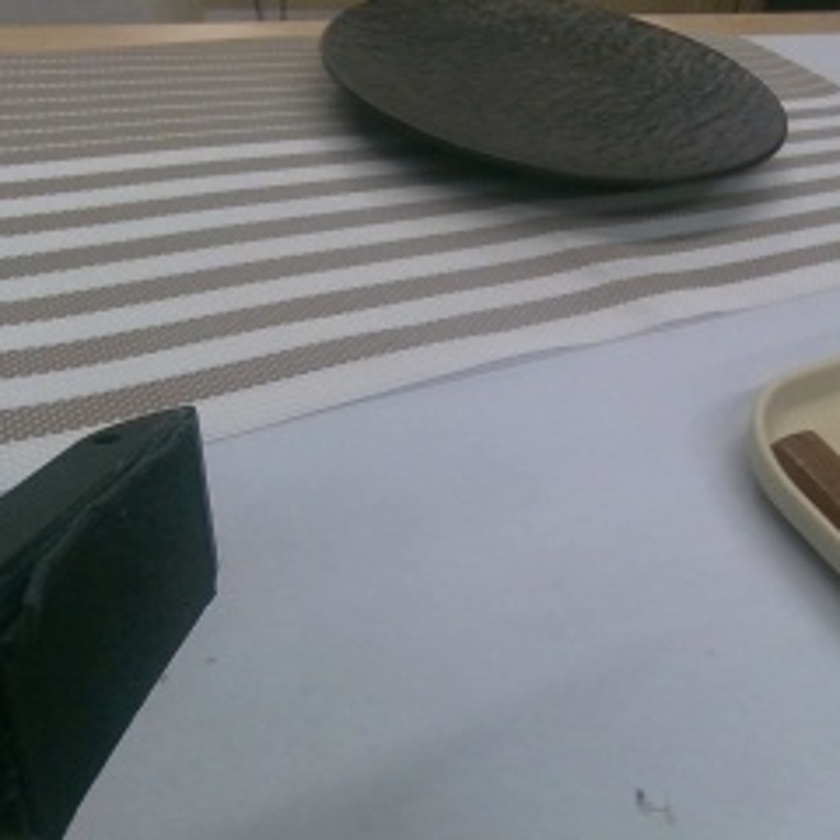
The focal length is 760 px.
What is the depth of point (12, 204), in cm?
24.0
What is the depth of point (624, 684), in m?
0.157
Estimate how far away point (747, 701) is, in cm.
15.8
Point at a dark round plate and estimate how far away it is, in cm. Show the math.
Position in the image: (547, 85)
Endpoints: (323, 40), (786, 132)
Apparent span = √((786 − 323)² + (132 − 40)²) = 472 px
Actual span ≈ 20.4 cm
Depth = focal length × actual span ÷ apparent span = 760 × 20.4 ÷ 472 = 32.8 cm
